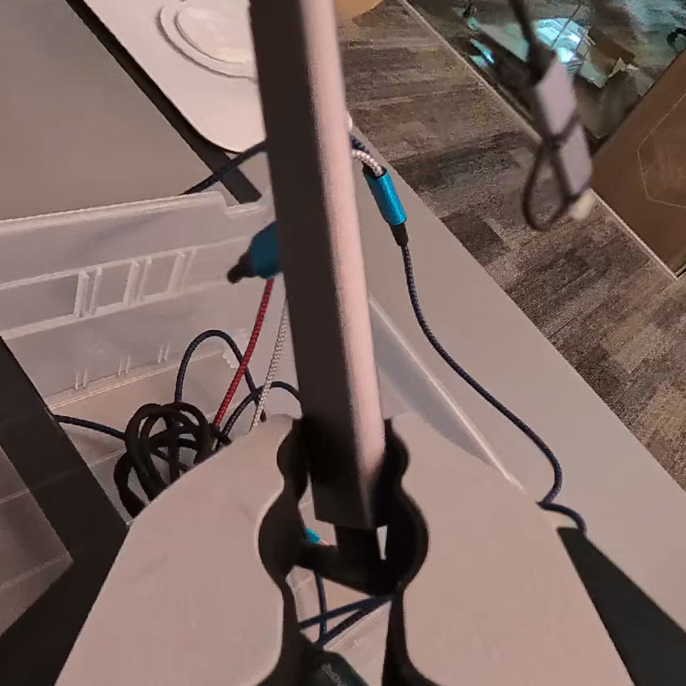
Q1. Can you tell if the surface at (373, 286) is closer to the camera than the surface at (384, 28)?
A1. yes

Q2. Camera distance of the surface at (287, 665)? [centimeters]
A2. 7 cm

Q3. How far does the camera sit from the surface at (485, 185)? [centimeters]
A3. 230 cm

